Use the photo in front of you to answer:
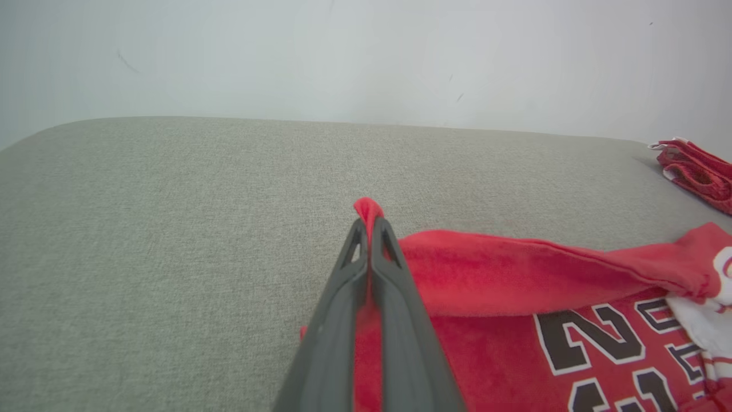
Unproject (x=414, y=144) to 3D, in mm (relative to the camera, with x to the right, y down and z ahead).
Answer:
(61, -64, 339)

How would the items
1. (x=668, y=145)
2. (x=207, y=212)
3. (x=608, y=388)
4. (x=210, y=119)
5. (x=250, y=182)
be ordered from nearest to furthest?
(x=608, y=388) → (x=207, y=212) → (x=250, y=182) → (x=210, y=119) → (x=668, y=145)

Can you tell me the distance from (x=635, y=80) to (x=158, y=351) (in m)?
0.919

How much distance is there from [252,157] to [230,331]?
17.0 centimetres

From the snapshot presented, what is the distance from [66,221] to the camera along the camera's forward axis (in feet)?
0.623

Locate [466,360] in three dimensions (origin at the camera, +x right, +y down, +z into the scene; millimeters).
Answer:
(55, 88, 148)

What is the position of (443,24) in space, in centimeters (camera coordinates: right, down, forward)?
(13.4, -29.1, 46.6)

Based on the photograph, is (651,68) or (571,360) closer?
(571,360)

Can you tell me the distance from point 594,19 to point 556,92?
14.3 centimetres

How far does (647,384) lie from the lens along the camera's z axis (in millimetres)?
152

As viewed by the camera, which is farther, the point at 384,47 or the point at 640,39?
the point at 640,39

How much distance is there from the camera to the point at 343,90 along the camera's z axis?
50.4 centimetres

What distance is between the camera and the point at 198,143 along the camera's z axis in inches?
11.21

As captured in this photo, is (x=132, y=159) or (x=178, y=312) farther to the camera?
(x=132, y=159)

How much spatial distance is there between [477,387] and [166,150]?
315 millimetres

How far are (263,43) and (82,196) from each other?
1.102 feet

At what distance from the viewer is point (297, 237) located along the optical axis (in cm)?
19.7

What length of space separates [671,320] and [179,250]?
1.130ft

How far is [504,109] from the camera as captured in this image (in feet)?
1.942

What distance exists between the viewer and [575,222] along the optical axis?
0.251 meters

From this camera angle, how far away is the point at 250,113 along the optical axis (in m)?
0.499

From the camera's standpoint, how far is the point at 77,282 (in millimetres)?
157

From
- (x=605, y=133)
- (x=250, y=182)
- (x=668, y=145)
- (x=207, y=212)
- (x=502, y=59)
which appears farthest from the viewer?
(x=605, y=133)
